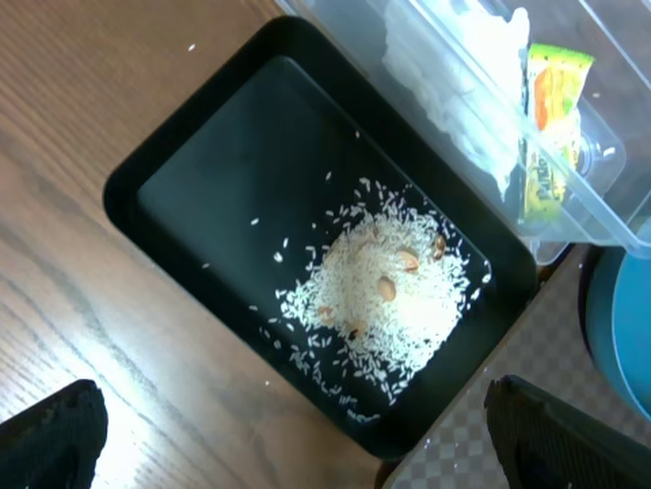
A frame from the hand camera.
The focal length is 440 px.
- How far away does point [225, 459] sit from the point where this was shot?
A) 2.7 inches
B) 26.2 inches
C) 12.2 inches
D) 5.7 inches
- C) 12.2 inches
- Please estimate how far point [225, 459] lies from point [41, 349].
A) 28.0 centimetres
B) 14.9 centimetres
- B) 14.9 centimetres
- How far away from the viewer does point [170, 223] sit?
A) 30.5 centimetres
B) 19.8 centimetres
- A) 30.5 centimetres
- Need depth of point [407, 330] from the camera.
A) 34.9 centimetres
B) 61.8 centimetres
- A) 34.9 centimetres
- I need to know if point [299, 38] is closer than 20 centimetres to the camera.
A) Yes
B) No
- B) No
